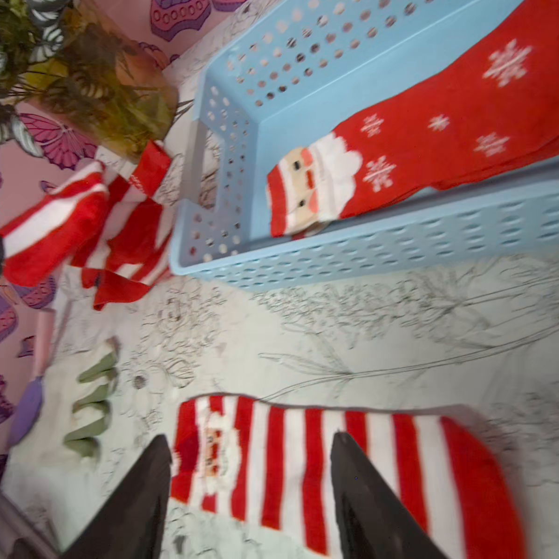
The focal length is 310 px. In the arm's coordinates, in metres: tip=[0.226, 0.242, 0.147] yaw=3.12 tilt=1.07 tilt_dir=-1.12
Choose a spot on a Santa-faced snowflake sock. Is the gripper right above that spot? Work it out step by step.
Santa-faced snowflake sock: at (541, 80)
Spot straight below the gripper: (395, 442)
Offset right in the picture: about 0.116 m
Offset up in the picture: about 0.170 m
Picture right, in the arm's axes = (cos(yaw), sin(yaw)) = (cos(3.12), sin(3.12)) = (-1.000, 0.022)
Picture up, in the arm's axes = (-sin(yaw), cos(yaw)) = (-0.022, -1.000)
Move = offset right * picture right + offset up * picture up = 0.116 * (-1.000, 0.022) + 0.170 * (-0.022, -1.000) = (-0.120, -0.167) m
Target = tip + move = (0.226, 0.242) + (-0.120, -0.167) = (0.106, 0.075) m
Length of the move = sqrt((-0.120)^2 + (-0.167)^2) = 0.206 m
Lined up (within 0.02 m)? 0.206 >= 0.02, so no
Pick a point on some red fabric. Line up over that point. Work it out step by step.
Red fabric: at (492, 528)
Spot straight below the gripper: (395, 442)
Offset right in the picture: about 0.040 m
Offset up in the picture: about -0.034 m
Picture right, in the arm's axes = (cos(yaw), sin(yaw)) = (cos(3.12), sin(3.12)) = (-1.000, 0.022)
Picture up, in the arm's axes = (-sin(yaw), cos(yaw)) = (-0.022, -1.000)
Move = offset right * picture right + offset up * picture up = 0.040 * (-1.000, 0.022) + (-0.034) * (-0.022, -1.000) = (-0.039, 0.035) m
Target = tip + move = (0.226, 0.242) + (-0.039, 0.035) = (0.187, 0.277) m
Length of the move = sqrt((-0.039)^2 + 0.035^2) = 0.052 m
Lined up before the move (within 0.02 m)? 0.052 >= 0.02, so no
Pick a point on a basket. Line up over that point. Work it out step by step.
Basket: at (305, 68)
Spot straight below the gripper: (395, 442)
Offset right in the picture: about -0.017 m
Offset up in the picture: about 0.294 m
Picture right, in the arm's axes = (cos(yaw), sin(yaw)) = (cos(3.12), sin(3.12)) = (-1.000, 0.022)
Picture up, in the arm's axes = (-sin(yaw), cos(yaw)) = (-0.022, -1.000)
Move = offset right * picture right + offset up * picture up = -0.017 * (-1.000, 0.022) + 0.294 * (-0.022, -1.000) = (0.011, -0.294) m
Target = tip + move = (0.226, 0.242) + (0.011, -0.294) = (0.237, -0.052) m
Length of the move = sqrt(0.011^2 + (-0.294)^2) = 0.294 m
Lined up before the move (within 0.02 m)? 0.294 >= 0.02, so no
